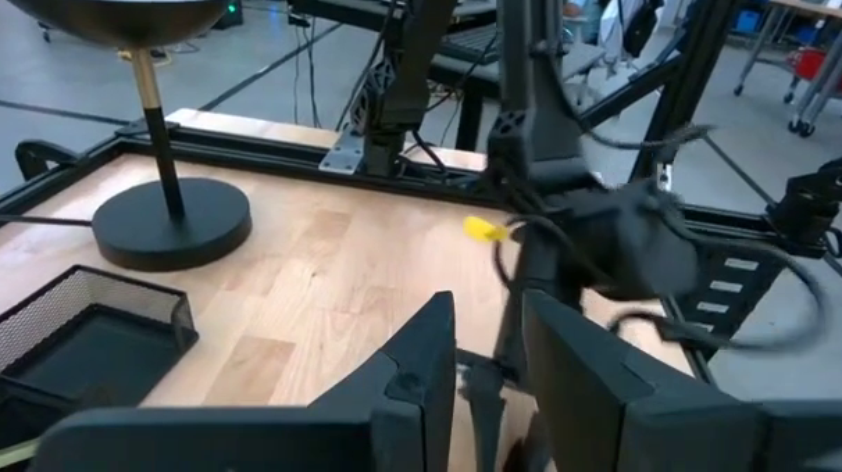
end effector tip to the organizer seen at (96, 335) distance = 40.8 centimeters
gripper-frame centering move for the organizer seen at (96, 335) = left 30.3 centimeters and down 15.8 centimeters
